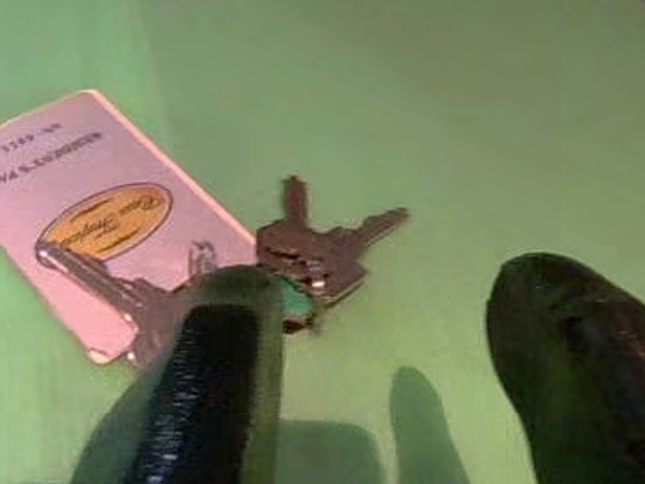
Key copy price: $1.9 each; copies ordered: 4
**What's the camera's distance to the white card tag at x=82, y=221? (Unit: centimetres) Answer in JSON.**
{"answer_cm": 19}

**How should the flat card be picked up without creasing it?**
Grip it gently by the edges

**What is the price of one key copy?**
One key copy costs $1.9.

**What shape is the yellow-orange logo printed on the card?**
Oval

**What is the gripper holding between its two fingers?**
Nothing

